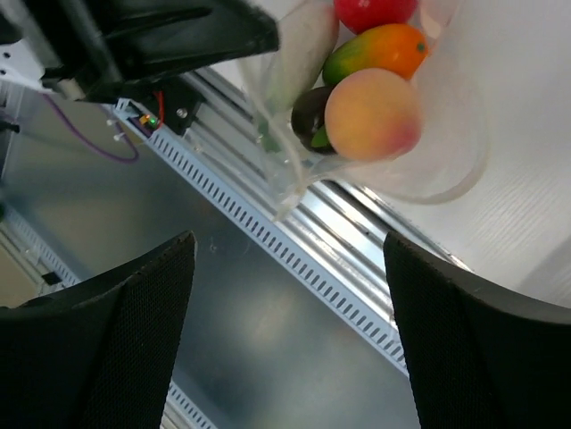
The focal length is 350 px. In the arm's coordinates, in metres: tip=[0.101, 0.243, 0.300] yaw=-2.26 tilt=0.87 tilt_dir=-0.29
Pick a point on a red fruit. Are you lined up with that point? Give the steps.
Red fruit: pixel (359, 15)
Spot straight below the gripper: (392, 206)
Offset right in the picture ≈ -0.015 m
Offset up in the picture ≈ 0.174 m
Picture right, in the arm's axes = (cos(yaw), sin(yaw)) = (cos(-2.26), sin(-2.26)) = (-0.636, -0.772)
Picture up, in the arm's axes = (-sin(yaw), cos(yaw)) = (0.772, -0.636)
Move = offset right × picture right + offset up × picture up = -0.015 × (-0.636, -0.772) + 0.174 × (0.772, -0.636) = (0.144, -0.099) m
Goal = tip + move = (0.101, 0.243) + (0.144, -0.099) = (0.245, 0.144) m
Distance to move = √(0.144² + (-0.099)²) = 0.175 m
Lined up (within 0.02 m)? 0.175 ≥ 0.02, so no
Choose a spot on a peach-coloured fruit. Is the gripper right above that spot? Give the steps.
Peach-coloured fruit: pixel (373, 118)
Spot straight below the gripper: (392, 206)
Offset right in the picture ≈ 0.007 m, after correcting for the viewing angle (in raw pixels, the point is left of the landing spot)
Offset up in the picture ≈ 0.077 m
Picture right, in the arm's axes = (cos(yaw), sin(yaw)) = (cos(-2.26), sin(-2.26)) = (-0.636, -0.772)
Picture up, in the arm's axes = (-sin(yaw), cos(yaw)) = (0.772, -0.636)
Move = offset right × picture right + offset up × picture up = 0.007 × (-0.636, -0.772) + 0.077 × (0.772, -0.636) = (0.055, -0.054) m
Goal = tip + move = (0.101, 0.243) + (0.055, -0.054) = (0.156, 0.189) m
Distance to move = √(0.055² + (-0.054)²) = 0.077 m
Lined up (within 0.02 m)? 0.077 ≥ 0.02, so no
